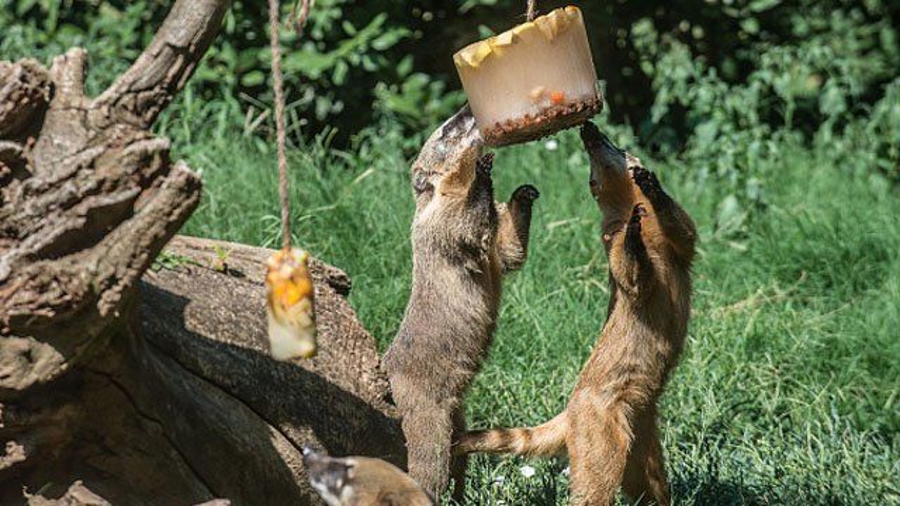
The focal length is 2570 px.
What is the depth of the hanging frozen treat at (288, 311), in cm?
704.7
